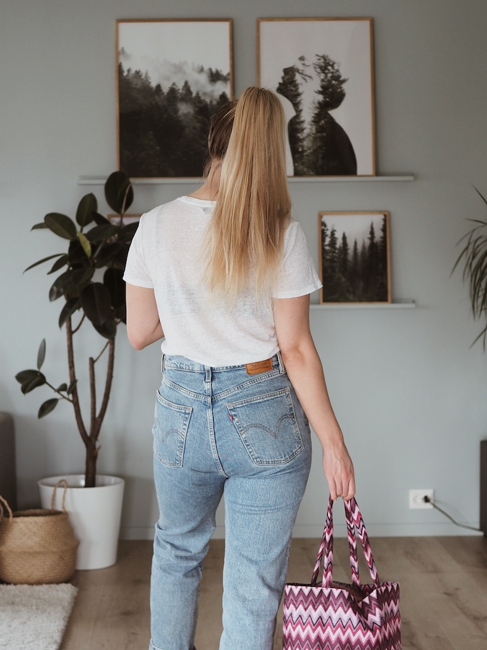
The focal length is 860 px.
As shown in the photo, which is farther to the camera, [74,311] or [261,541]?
[74,311]

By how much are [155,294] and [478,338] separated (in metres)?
2.33

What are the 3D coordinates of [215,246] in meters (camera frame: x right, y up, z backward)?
(-0.06, 0.15, -1.69)

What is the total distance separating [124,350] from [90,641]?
1.42 m

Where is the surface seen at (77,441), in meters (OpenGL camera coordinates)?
(-0.74, -0.52, -3.76)

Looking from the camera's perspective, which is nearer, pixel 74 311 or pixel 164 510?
pixel 164 510

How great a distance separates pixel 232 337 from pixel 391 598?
64 cm

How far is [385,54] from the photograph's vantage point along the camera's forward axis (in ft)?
12.3

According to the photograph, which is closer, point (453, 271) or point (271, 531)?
point (271, 531)

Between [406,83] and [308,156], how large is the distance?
0.53 metres

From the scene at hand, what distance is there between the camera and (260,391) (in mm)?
1727

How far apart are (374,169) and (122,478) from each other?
1742 millimetres

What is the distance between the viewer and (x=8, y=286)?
3716 millimetres

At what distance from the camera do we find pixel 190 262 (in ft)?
5.68

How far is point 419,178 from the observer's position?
377 cm

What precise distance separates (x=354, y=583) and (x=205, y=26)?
104 inches

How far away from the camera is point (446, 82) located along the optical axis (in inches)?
148

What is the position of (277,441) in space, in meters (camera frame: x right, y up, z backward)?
(0.07, -0.23, -1.73)

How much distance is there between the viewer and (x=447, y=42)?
3.74 metres

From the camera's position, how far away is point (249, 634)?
5.86 ft

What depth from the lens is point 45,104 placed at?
3.69m
